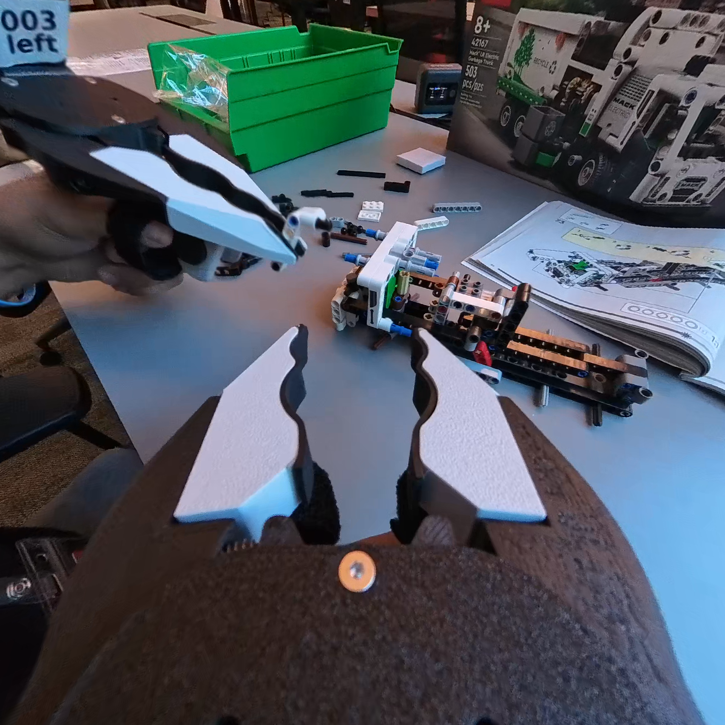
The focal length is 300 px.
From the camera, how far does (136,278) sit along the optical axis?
0.693 ft

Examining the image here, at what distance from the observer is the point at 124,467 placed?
1.021 ft

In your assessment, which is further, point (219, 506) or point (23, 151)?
point (23, 151)

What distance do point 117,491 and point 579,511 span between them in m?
0.38

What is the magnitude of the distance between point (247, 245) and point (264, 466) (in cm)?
13.3

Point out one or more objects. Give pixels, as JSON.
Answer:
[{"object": "truck chassis", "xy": [451, 313]}]

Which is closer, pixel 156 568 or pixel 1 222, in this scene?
pixel 156 568

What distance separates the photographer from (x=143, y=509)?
6.3cm

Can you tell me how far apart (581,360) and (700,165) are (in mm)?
261

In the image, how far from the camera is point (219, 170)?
6.94 inches

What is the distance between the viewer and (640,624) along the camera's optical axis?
1.85 inches

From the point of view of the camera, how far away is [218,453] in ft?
0.24

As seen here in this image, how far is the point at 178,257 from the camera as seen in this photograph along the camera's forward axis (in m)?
0.19

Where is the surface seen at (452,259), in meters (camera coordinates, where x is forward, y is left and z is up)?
(0.297, -0.088, 0.101)

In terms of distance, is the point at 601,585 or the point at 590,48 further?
the point at 590,48

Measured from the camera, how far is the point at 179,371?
0.22 metres

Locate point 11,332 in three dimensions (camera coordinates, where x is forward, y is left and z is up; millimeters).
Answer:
(1193, 1377, 119)

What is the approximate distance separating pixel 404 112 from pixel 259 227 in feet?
1.88
